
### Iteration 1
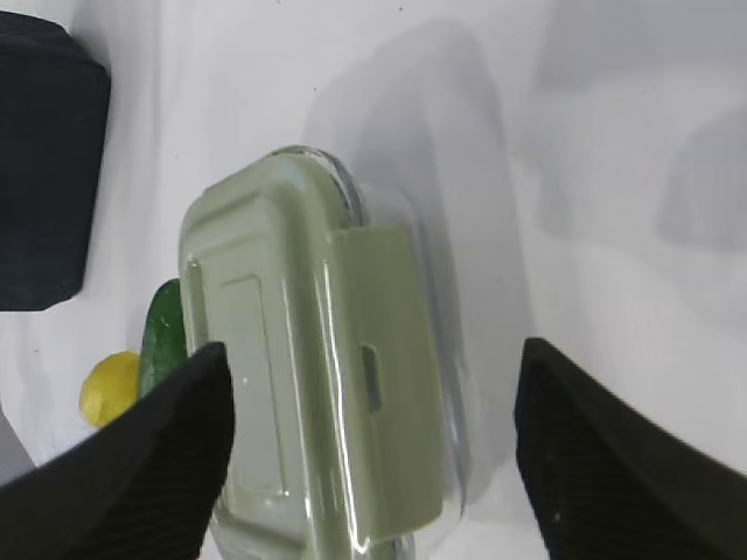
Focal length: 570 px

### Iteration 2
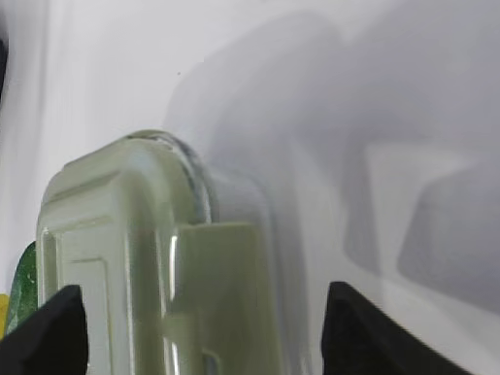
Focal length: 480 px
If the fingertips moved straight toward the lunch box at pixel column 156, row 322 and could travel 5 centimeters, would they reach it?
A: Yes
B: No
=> A
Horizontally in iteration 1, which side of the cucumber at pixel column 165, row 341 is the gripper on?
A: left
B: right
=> B
